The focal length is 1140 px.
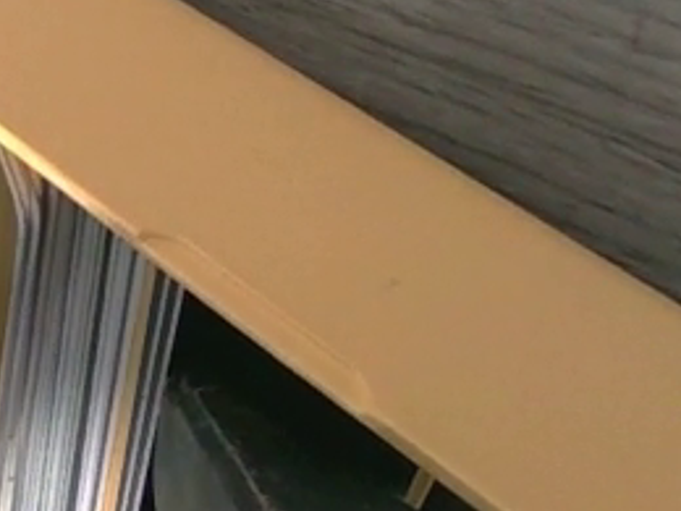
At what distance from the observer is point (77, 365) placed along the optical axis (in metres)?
0.14

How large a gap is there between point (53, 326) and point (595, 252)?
64mm

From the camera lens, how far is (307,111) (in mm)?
125

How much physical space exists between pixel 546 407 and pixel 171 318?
0.05 m

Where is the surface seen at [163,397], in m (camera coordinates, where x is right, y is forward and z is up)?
(-0.021, 0.132, -0.017)

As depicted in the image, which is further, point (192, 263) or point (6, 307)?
point (6, 307)

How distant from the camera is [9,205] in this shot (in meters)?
0.14

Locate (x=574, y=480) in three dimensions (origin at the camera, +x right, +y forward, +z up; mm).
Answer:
(17, 96, -17)

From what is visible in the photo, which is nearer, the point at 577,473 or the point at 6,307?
the point at 577,473

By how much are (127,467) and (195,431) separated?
37 mm

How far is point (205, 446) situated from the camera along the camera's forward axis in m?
0.11

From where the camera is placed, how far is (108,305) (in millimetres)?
137

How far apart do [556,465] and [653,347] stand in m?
0.02

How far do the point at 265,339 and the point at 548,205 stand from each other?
0.04m

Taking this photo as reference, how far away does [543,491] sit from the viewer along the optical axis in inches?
3.70

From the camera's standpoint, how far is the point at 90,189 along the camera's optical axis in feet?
0.34

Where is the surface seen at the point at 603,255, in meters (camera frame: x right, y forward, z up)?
(0.026, 0.129, 0.000)

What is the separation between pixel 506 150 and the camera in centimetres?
13.0

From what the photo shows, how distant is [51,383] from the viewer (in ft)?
0.48
